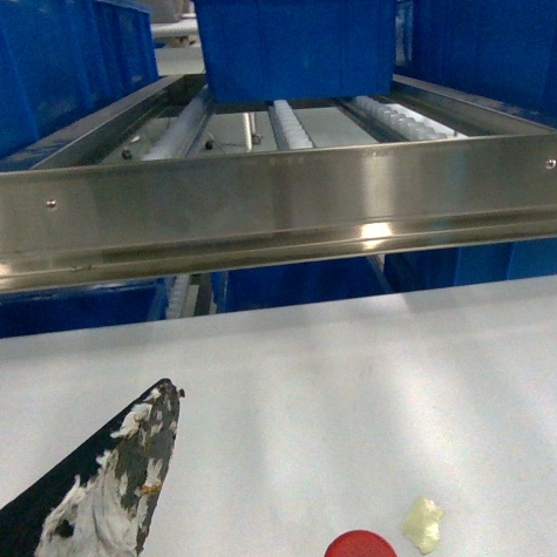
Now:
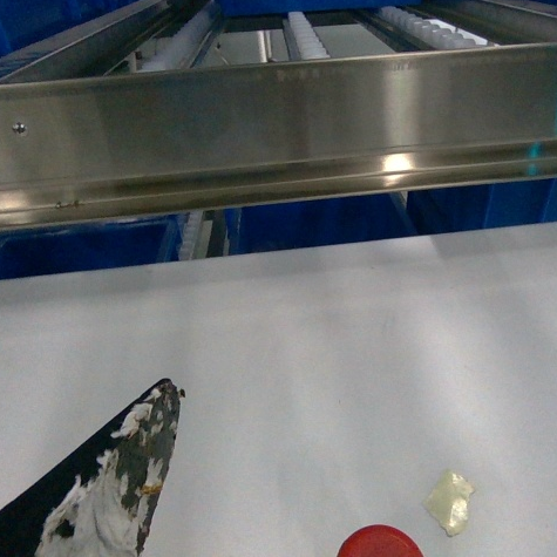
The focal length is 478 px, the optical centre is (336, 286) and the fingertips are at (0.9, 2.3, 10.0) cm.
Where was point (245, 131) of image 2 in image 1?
[240, 206]
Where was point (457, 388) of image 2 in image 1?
[428, 425]
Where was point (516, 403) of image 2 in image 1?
[481, 438]
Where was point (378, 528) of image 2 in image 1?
[357, 533]
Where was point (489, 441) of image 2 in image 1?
[457, 471]
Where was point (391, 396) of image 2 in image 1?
[368, 434]
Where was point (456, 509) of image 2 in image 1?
[429, 531]
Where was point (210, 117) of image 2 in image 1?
[210, 195]
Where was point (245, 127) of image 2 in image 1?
[240, 202]
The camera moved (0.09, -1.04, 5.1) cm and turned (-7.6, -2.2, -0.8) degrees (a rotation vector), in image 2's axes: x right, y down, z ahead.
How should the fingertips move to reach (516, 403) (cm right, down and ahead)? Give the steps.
Same point in image 1: (481, 438)
Lens distortion: small
Without the rotation = (481, 438) rotated by (7.6, 2.2, 0.8) degrees = (495, 374)
Parallax in y = 374 - 403 = -29 px
Pixels from centre = 374 - 286 = 88 px
Depth = (focal length · move down - pixels from centre · move ahead) / parallax = (478 · (-1.04) - 88 · 5.1) / (-29) = (-497.12 - 448.8) / (-29) = -945.92 / (-29) = 32.6 cm
Right of the camera = (x - centre x) · depth / focal length = (516 - 336) · 32.6 / 478 = 12.3 cm
Down from the camera = (y - centre y) · depth / focal length = (403 - 286) · 32.6 / 478 = 8.0 cm
Offset = (right, down, depth) - fingertips = (12.3, 8.0, 32.6) - (0.9, 2.3, 10.0) = (11.4, 5.7, 22.6) cm
Between the fingers? no
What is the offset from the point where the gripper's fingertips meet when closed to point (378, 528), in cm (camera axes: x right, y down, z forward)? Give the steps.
Same point in image 1: (357, 533)
Lens distortion: small
Without the rotation = (357, 533) rotated by (7.6, 2.2, 0.8) degrees = (371, 458)
Parallax in y = 458 - 528 = -70 px
Pixels from centre = 458 - 286 = 172 px
Depth = (focal length · move down - pixels from centre · move ahead) / parallax = (478 · (-1.04) - 172 · 5.1) / (-70) = (-497.12 - 877.2) / (-70) = -1374.32 / (-70) = 19.6 cm
Right of the camera = (x - centre x) · depth / focal length = (378 - 336) · 19.6 / 478 = 1.7 cm
Down from the camera = (y - centre y) · depth / focal length = (528 - 286) · 19.6 / 478 = 9.9 cm
Offset = (right, down, depth) - fingertips = (1.7, 9.9, 19.6) - (0.9, 2.3, 10.0) = (0.8, 7.6, 9.6) cm
Between the fingers? no
